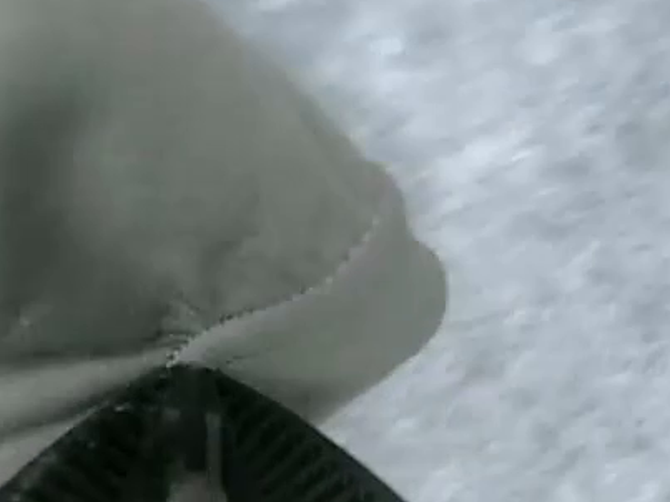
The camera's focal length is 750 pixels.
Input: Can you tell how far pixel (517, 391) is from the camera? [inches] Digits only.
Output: 5.6
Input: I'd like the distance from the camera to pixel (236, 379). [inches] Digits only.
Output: 4.9
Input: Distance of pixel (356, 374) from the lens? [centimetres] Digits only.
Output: 12.9
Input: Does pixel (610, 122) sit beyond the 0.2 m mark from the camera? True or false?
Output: false
